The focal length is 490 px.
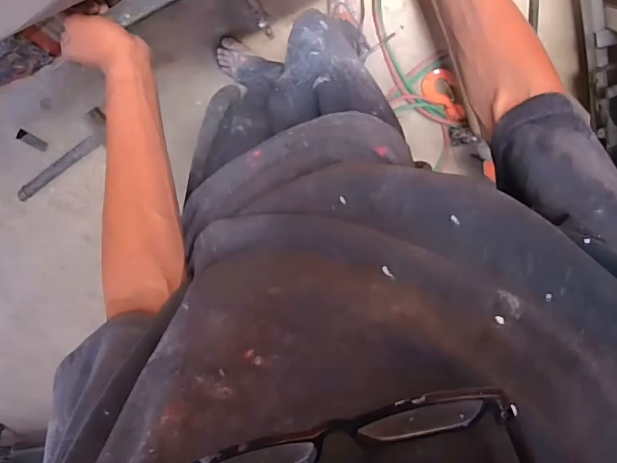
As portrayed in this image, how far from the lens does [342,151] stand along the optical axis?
54.8 centimetres

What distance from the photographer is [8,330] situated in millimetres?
1735

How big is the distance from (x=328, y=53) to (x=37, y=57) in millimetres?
447

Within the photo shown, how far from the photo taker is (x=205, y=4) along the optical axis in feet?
3.96

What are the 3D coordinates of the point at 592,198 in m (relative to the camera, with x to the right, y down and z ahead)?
(0.179, -0.016, 0.270)

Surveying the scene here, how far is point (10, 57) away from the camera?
0.58m

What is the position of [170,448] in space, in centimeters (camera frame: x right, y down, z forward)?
(-6.8, 11.5, 23.0)

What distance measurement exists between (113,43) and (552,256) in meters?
0.46

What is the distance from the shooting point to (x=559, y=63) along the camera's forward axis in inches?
58.90

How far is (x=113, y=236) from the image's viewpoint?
1.373 feet

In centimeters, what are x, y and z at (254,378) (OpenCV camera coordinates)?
(-2.9, 8.3, 26.5)

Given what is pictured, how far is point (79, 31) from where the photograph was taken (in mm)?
459

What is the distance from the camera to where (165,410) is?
9.86 inches

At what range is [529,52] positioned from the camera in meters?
0.35

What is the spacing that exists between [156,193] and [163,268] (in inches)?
3.01
